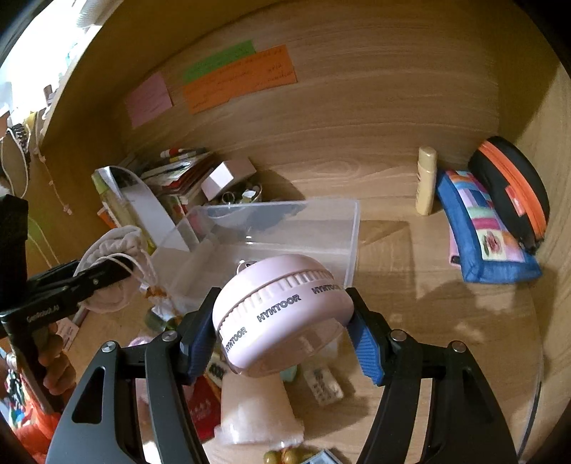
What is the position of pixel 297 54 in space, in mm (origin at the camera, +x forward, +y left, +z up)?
(229, -20, 254)

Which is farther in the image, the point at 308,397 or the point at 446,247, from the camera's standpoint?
the point at 446,247

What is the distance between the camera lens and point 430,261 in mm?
229

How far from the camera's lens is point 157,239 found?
16.23 inches

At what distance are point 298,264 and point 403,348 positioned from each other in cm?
5.2

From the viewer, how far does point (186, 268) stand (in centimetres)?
31.3

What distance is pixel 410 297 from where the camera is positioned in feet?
0.675

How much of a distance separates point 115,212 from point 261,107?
33.8cm

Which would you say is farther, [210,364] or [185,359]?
[210,364]

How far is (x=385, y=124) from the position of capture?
0.862 feet

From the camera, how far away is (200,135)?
0.363 metres

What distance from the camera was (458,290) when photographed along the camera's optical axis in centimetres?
18.6

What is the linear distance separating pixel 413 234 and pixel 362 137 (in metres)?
0.160

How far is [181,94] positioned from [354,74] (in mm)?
296

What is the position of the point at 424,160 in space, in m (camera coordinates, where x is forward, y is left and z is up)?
(0.232, -0.186, 0.101)

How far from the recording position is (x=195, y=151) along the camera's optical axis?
36.1cm

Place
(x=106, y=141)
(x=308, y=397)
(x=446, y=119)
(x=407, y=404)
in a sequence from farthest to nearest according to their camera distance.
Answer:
1. (x=106, y=141)
2. (x=446, y=119)
3. (x=308, y=397)
4. (x=407, y=404)

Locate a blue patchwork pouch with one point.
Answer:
(478, 236)

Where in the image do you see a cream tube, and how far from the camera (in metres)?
[427,180], 0.245 metres
